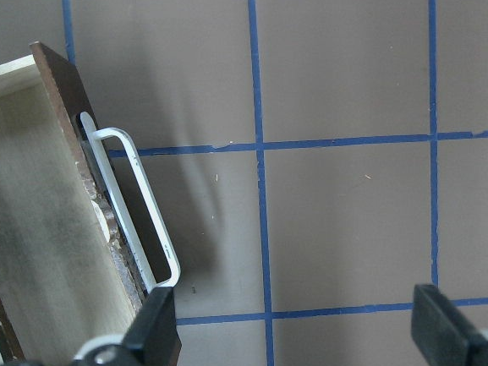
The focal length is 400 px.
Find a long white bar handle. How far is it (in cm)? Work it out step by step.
Pixel: (95, 136)
Edge pixels: (112, 205), (151, 190)
Apparent size = sqrt((151 - 112)**2 + (205 - 190)**2) = 42 px
True size ~ 3.7 cm
Distance = focal length * true size / apparent size = 400 * 3.7 / 42 = 35.2 cm
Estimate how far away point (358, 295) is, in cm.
55.0
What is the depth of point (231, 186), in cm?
52.7
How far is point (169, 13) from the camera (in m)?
0.502
